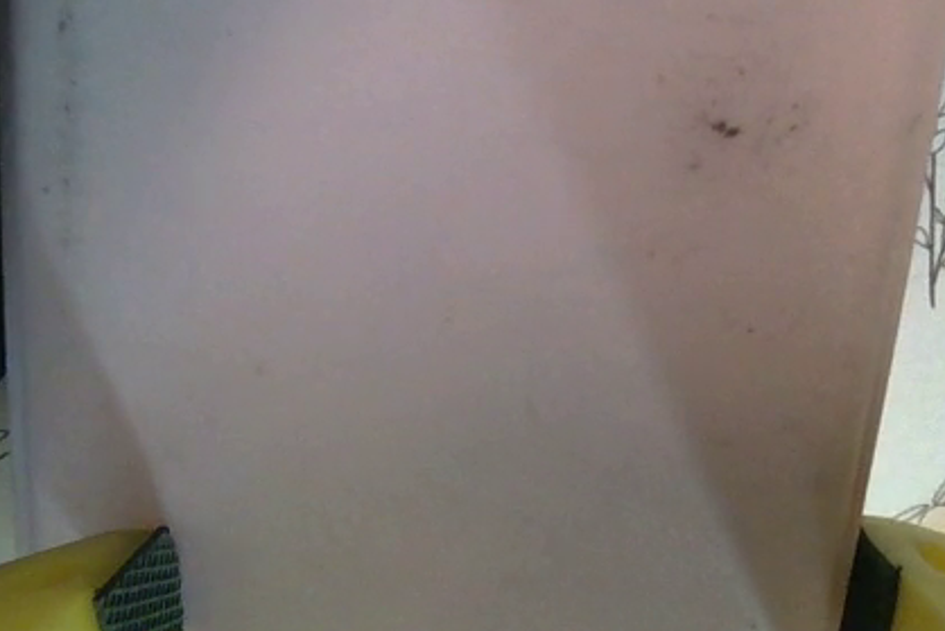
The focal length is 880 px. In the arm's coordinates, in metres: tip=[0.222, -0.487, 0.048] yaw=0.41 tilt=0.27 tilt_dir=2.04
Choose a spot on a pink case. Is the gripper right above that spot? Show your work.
Pink case: at (469, 154)
Where the gripper would land: (492, 568)
Gap right in the picture ≈ -0.001 m
Gap up in the picture ≈ 0.045 m
Picture right, in the arm's axes = (cos(yaw), sin(yaw)) = (cos(0.41), sin(0.41)) = (0.917, 0.399)
Picture up, in the arm's axes = (-sin(yaw), cos(yaw)) = (-0.399, 0.917)
Move = gap right × picture right + gap up × picture up = -0.001 × (0.917, 0.399) + 0.045 × (-0.399, 0.917) = (-0.019, 0.041) m
Goal = tip + move = (0.222, -0.487) + (-0.019, 0.041) = (0.203, -0.446) m
Length of the move = √((-0.019)² + 0.041²) = 0.045 m
Lined up (within 0.02 m)? 0.045 ≥ 0.02, so no
